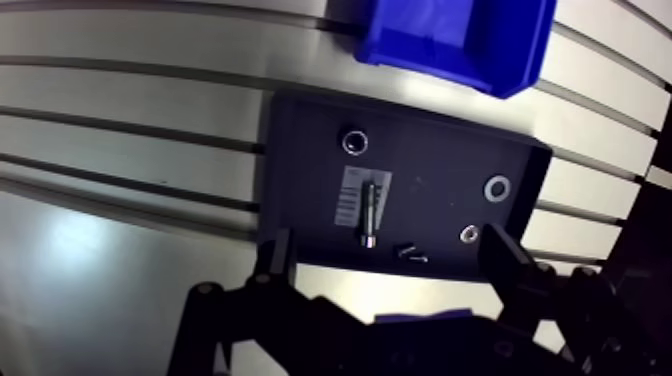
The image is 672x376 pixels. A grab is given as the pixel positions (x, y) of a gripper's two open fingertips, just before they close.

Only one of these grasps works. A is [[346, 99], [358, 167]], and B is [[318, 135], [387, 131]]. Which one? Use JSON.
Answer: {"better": "B", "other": "blocked"}

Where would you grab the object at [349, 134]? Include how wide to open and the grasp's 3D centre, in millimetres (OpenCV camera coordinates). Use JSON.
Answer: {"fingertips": [[327, 145], [379, 132]], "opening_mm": 39, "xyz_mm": [23, -38, 272]}

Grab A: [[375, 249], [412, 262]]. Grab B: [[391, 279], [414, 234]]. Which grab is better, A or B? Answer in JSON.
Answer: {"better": "B", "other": "finger_hits_object"}

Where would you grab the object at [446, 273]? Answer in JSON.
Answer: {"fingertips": [[377, 276], [416, 240]]}

